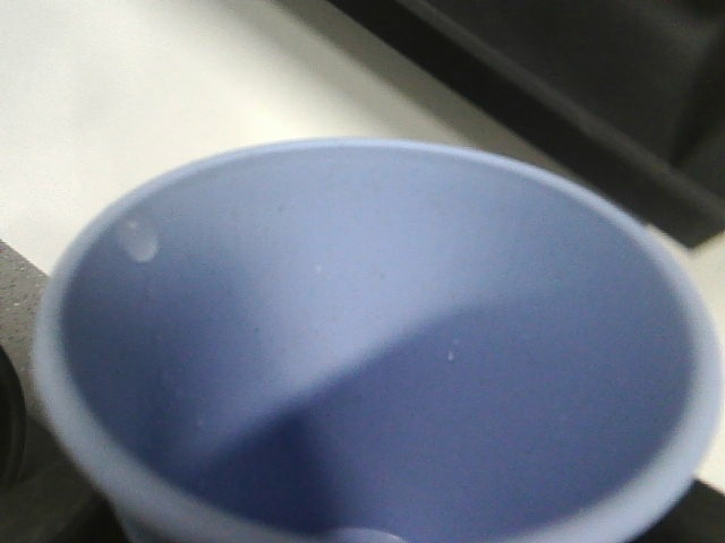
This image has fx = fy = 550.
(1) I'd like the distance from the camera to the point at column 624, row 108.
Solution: 26.0 cm
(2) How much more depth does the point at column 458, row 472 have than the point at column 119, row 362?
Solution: 3.2 cm
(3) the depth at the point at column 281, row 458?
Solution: 12.4 cm
